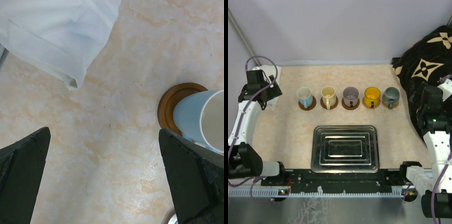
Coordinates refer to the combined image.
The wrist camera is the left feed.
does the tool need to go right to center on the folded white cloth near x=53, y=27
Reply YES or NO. NO
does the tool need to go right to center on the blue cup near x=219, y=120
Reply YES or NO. YES
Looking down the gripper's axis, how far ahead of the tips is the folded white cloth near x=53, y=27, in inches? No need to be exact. approx. 8 inches
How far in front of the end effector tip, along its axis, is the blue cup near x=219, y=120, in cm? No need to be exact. approx. 10 centimetres
